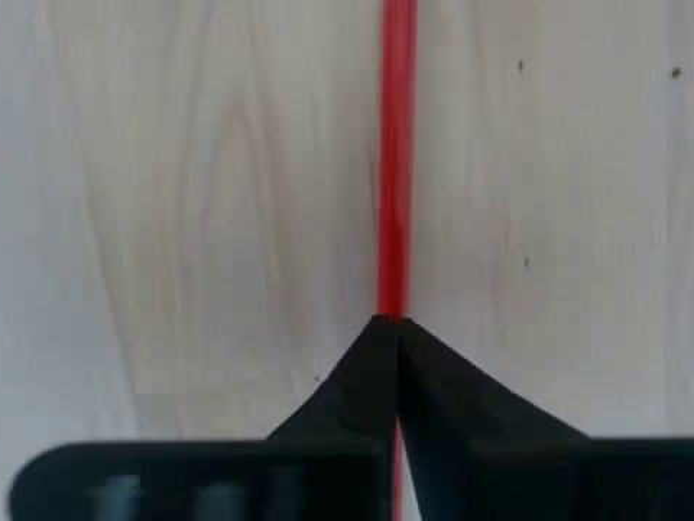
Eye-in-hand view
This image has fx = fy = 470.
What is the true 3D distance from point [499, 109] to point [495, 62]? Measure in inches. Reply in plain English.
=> Just about 0.4 inches.
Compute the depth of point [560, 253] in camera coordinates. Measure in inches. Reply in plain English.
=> It's roughly 4.5 inches from the lens.
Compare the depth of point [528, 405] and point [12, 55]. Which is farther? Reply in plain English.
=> Point [12, 55] is more distant.
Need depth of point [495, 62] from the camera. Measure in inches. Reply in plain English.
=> 4.2 inches, roughly.
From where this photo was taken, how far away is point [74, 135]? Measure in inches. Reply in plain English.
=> Roughly 4.1 inches.
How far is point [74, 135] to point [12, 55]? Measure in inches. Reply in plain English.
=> Around 0.8 inches.
